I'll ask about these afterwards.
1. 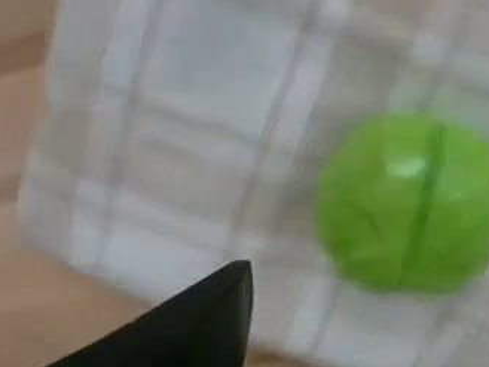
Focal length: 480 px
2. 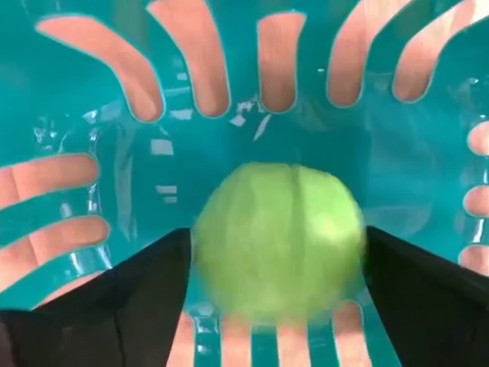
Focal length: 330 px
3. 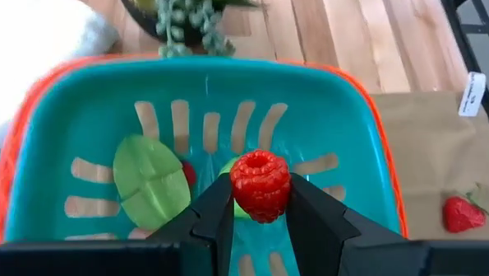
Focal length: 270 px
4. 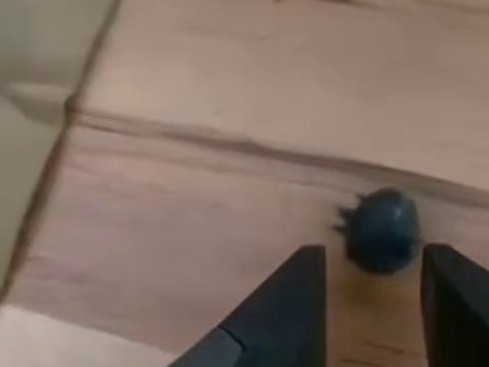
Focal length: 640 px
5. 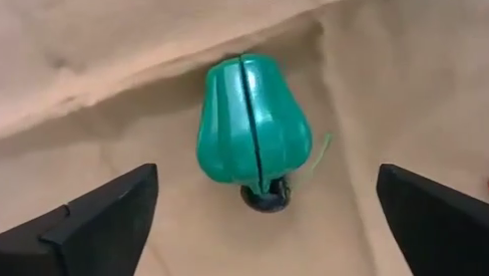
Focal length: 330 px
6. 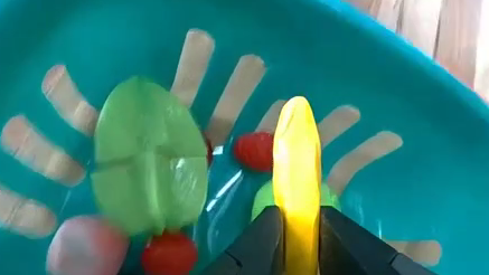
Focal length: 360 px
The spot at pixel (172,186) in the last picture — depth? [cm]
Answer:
15.9
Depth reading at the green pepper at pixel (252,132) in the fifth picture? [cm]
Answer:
12.7
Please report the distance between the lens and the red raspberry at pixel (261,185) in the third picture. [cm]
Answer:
9.3
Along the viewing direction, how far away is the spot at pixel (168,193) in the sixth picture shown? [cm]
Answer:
15.7
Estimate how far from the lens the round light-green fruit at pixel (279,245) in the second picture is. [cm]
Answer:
9.7
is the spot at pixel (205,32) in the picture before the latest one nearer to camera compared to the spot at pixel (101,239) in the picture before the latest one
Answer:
No
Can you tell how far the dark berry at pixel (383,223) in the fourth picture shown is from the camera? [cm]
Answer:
11.5
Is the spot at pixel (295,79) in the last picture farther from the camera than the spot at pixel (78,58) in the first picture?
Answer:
Yes
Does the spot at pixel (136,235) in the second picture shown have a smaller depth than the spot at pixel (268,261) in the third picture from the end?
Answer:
No
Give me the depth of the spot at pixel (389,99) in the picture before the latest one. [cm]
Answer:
16.4
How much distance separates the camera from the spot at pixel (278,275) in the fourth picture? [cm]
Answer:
9.2
